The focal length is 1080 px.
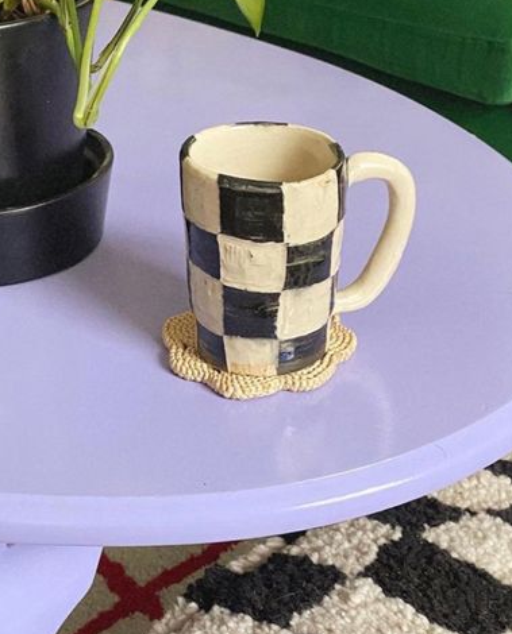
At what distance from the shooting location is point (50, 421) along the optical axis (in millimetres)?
548

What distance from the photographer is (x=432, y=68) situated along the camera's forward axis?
4.72ft

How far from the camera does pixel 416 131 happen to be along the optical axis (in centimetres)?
87

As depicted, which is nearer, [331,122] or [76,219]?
[76,219]

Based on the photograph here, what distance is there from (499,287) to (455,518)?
29 cm

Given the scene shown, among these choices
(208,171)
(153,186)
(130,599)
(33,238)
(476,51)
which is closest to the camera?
(208,171)

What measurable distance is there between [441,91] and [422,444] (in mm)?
1037

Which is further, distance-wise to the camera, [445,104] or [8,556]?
[445,104]

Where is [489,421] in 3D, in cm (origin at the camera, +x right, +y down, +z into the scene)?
(12, 5, 55)

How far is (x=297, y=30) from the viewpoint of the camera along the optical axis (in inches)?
62.2

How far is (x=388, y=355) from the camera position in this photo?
1.99 ft

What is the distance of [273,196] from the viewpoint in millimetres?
516

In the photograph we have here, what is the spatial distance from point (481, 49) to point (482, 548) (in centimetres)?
75

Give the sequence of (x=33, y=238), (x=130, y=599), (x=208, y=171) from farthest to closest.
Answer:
(x=130, y=599)
(x=33, y=238)
(x=208, y=171)

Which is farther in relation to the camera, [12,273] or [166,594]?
[166,594]

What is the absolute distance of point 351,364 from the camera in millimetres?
599

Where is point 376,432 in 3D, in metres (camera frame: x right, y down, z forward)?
(0.06, 0.06, 0.55)

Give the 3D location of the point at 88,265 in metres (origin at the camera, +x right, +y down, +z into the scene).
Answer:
(-0.11, -0.03, 0.69)

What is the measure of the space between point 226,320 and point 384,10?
1021 mm

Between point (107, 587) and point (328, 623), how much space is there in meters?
0.35

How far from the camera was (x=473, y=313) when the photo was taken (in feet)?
2.10

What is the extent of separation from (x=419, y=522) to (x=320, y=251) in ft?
1.33

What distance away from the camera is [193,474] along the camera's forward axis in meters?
0.52
